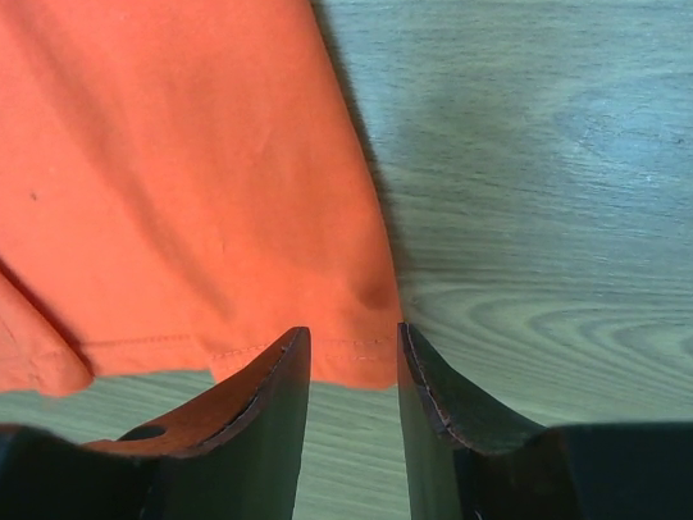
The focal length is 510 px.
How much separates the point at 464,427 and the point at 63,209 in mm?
178

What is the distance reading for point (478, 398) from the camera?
88mm

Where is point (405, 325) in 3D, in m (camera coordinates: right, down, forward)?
(0.017, 0.018, 0.141)

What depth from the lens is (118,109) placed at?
0.162 metres

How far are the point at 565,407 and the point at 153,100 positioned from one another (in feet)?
0.572

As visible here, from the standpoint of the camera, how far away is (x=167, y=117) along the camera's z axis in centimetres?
15.8

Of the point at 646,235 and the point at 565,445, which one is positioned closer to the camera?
the point at 565,445

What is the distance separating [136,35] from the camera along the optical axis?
0.478 feet

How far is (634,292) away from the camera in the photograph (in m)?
0.147

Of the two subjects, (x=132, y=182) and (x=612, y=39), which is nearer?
(x=612, y=39)

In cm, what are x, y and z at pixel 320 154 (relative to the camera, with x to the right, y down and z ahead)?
(-0.7, -3.1, 14.8)

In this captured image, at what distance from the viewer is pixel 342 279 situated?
6.61 inches

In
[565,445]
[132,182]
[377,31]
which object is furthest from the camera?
[132,182]

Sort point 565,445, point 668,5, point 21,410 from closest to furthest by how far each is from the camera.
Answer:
point 565,445 → point 668,5 → point 21,410

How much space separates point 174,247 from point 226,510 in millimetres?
136

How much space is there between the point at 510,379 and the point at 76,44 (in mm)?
178

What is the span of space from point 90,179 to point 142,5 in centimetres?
6.8

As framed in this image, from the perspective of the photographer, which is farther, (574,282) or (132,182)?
(132,182)

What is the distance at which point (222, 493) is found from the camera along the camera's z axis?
0.063m

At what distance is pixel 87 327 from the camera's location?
9.07 inches

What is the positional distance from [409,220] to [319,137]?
1.45 inches

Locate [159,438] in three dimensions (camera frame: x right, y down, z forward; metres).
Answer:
(-0.025, 0.024, 0.069)

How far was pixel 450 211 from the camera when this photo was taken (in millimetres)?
150
